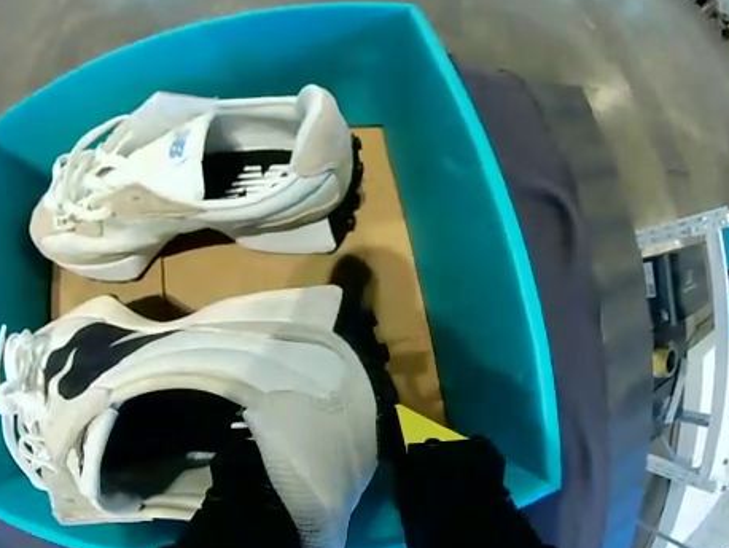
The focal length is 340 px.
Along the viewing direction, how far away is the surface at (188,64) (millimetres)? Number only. 165
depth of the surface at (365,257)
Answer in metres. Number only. 0.280
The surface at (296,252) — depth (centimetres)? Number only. 26.9
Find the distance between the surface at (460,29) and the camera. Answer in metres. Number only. 1.292
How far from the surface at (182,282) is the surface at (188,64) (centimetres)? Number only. 17.6
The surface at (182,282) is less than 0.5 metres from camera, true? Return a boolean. true
